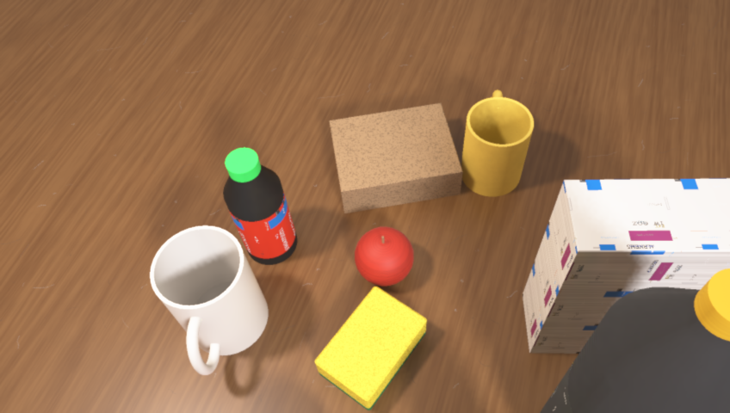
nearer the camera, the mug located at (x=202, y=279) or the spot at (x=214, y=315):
The spot at (x=214, y=315)
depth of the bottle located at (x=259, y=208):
57 cm
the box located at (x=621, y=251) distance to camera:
41 cm
